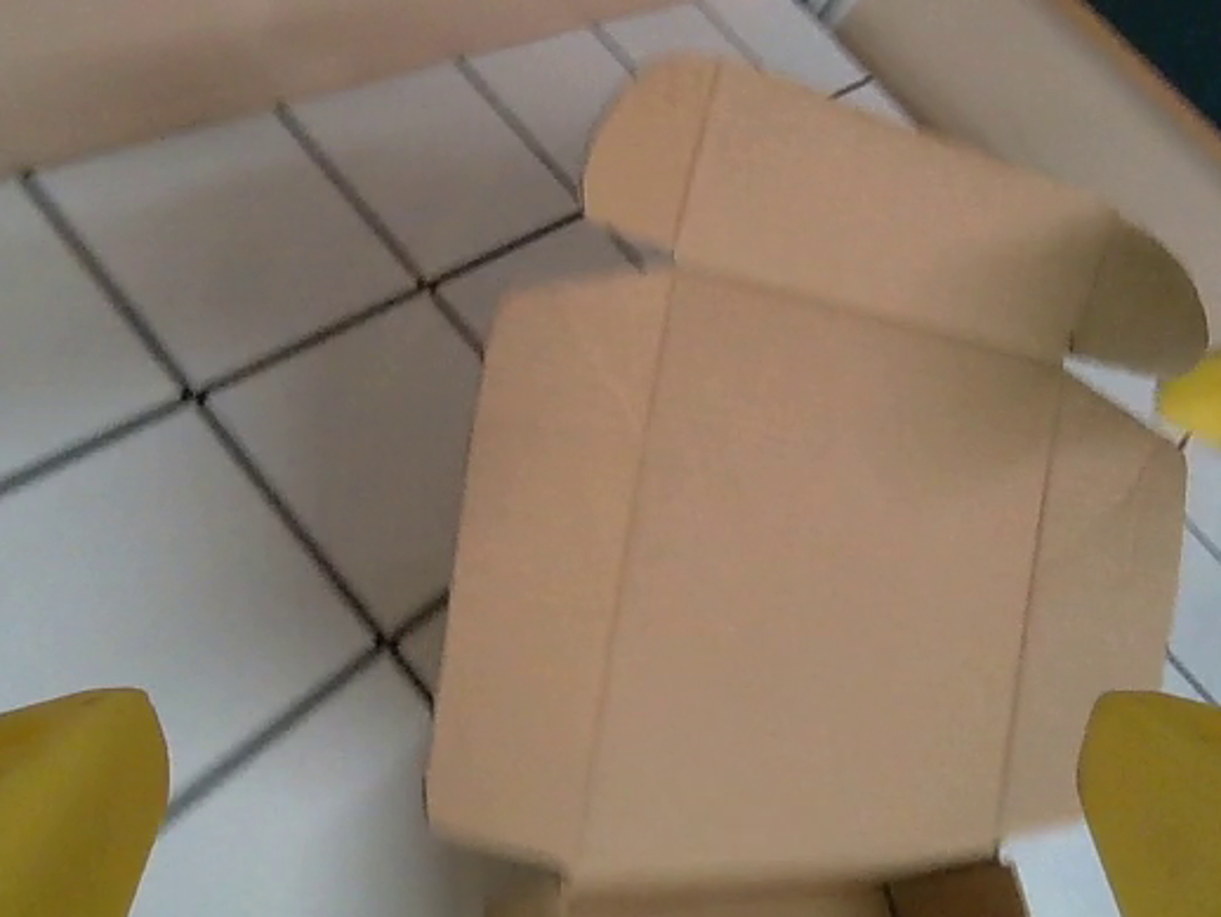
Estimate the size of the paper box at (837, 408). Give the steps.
Real size ≈ 20.5 cm
Opposite edges: (775, 882), (875, 120)
Size in the image = sqrt((875 - 775)^2 + (882 - 120)^2) = 769 px
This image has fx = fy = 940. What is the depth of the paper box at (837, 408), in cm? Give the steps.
Distance from the camera = focal length * real size / size in the image = 940 * 20.5 / 769 = 25.1 cm
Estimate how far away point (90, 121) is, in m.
0.309
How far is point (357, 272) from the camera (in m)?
0.349
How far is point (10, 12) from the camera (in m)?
0.258
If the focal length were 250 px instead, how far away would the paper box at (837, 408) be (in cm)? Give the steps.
Distance from the camera = focal length * real size / size in the image = 250 * 20.5 / 769 = 6.7 cm
